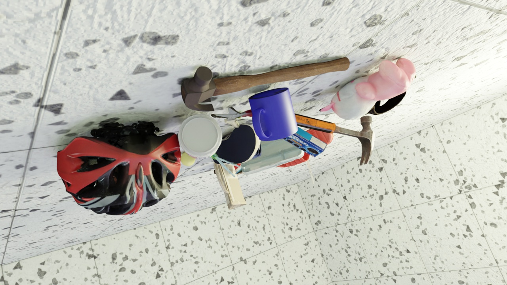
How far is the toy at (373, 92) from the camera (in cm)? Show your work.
Opposite edges: (320, 111), (410, 61)
Actual size parallel to the image plane ~ 24.2 cm
Size in the image = sqrt((410 - 320)**2 + (111 - 61)**2) = 103 px
Focal length ~ 360 px
Distance from the camera = focal length * actual size / size in the image = 360 * 24.2 / 103 = 84.6 cm
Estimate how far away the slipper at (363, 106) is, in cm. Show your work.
Opposite edges: (336, 99), (408, 85)
Actual size parallel to the image plane ~ 20.4 cm
Size in the image = sqrt((408 - 336)**2 + (99 - 85)**2) = 73 px
Distance from the camera = focal length * actual size / size in the image = 360 * 20.4 / 73 = 100.6 cm
